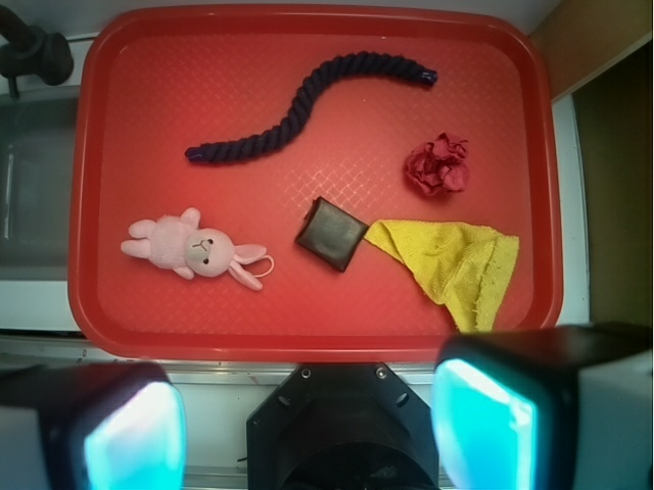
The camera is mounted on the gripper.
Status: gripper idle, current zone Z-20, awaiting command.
Estimate how far from the lens the yellow cloth seen at (455, 260) is. Give it in inches. Roughly is fine.
Answer: 10 inches
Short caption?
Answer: Assorted small items on a tray
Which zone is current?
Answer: Z-20
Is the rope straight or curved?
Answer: The rope is lying in a curve.
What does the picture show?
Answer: A red tray seen from above holds a dark twisted rope, a pink bunny toy, a crumpled red item, a small dark object and a yellow cloth.
